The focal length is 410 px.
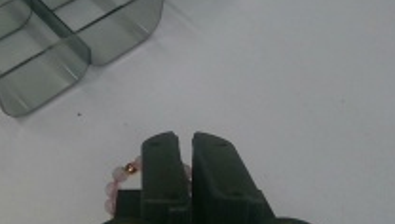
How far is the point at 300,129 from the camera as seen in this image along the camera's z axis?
0.28 meters

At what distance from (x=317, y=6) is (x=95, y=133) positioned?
0.21 meters

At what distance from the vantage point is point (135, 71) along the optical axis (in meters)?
0.28

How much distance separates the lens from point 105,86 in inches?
10.40

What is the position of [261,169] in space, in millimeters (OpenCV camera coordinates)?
(37, 35, 254)

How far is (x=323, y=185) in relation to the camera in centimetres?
25.8

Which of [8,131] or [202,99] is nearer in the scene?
[8,131]

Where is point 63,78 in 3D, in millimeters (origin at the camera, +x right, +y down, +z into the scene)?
(-82, -20, 246)

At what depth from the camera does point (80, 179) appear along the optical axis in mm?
226

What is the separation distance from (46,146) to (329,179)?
0.17 metres

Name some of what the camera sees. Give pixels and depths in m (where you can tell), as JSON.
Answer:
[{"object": "compartment box", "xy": [25, 17], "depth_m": 0.269}, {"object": "beads", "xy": [118, 179]}]

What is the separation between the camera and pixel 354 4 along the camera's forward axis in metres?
0.35

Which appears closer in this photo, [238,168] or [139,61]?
[238,168]

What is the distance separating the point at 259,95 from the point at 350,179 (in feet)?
0.25

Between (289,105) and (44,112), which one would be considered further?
(289,105)

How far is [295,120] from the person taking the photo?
0.28 meters

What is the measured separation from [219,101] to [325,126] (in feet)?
0.23

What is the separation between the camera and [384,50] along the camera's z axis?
332 millimetres
